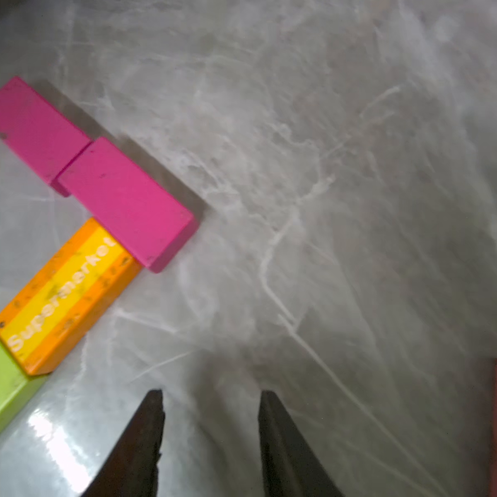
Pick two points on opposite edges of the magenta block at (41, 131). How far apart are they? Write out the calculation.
True size ≈ 2.8 cm
Edges: (19, 157), (58, 112)
Size in the image = √((58 − 19)² + (157 − 112)²) = 60 px
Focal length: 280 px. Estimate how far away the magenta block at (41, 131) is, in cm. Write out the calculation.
Depth = focal length × true size ÷ size in the image = 280 × 2.8 ÷ 60 = 13.1 cm
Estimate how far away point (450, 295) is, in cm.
11.7
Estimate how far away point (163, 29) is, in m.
0.164
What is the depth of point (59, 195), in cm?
14.2
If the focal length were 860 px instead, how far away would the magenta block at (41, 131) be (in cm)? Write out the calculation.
Depth = focal length × true size ÷ size in the image = 860 × 2.8 ÷ 60 = 40.1 cm
